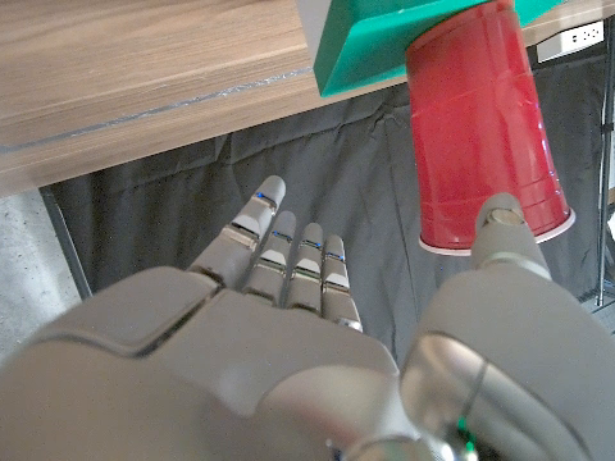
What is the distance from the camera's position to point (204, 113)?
1.552 feet

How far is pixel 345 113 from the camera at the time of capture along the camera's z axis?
0.706m

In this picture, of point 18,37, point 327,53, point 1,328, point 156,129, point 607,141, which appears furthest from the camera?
point 607,141

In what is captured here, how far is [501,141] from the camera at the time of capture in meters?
0.149

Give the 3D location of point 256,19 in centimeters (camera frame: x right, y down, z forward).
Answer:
(-4.3, -17.1, 26.2)

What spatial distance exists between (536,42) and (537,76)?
0.333 ft

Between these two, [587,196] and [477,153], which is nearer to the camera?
[477,153]

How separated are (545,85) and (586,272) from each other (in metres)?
0.639

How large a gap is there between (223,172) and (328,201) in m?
0.256

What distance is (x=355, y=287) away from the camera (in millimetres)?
777

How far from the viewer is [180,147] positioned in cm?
66.2

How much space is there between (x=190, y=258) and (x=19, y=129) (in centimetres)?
39.0

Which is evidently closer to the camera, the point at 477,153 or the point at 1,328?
the point at 477,153

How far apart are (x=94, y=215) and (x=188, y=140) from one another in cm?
26.1

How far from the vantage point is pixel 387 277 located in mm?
790

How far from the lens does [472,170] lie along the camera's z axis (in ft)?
0.513

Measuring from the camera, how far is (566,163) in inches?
33.48

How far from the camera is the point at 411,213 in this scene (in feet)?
2.537

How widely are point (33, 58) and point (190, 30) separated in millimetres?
108

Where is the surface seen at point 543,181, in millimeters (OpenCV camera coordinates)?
(133, -26, 148)

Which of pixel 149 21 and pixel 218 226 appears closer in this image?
pixel 149 21

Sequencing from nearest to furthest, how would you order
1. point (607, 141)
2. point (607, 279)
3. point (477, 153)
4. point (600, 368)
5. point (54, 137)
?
point (600, 368) < point (477, 153) < point (54, 137) < point (607, 141) < point (607, 279)

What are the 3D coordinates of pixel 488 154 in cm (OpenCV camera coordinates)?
(10.2, -4.0, 15.1)
